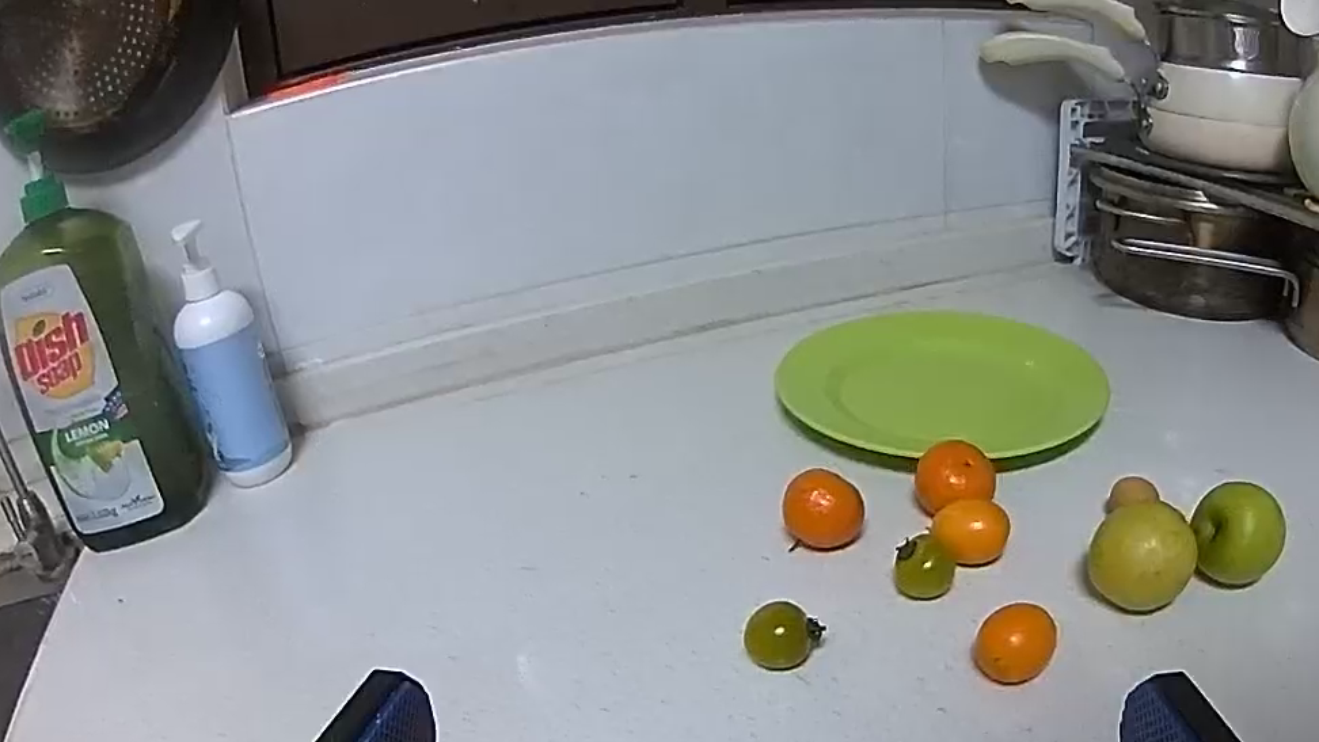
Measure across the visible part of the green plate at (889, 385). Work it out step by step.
True size ≈ 21.8 cm
Edges: (775, 380), (1107, 390)
Apparent size = sqrt((1107 - 775)^2 + (390 - 380)^2) = 332 px
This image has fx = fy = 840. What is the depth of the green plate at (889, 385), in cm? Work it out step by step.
Distance = focal length * true size / apparent size = 840 * 21.8 / 332 = 55.2 cm
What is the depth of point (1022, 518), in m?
0.427
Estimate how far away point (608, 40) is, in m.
0.559
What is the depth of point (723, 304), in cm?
67.8
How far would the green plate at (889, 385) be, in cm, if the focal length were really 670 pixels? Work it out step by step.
Distance = focal length * true size / apparent size = 670 * 21.8 / 332 = 44.0 cm
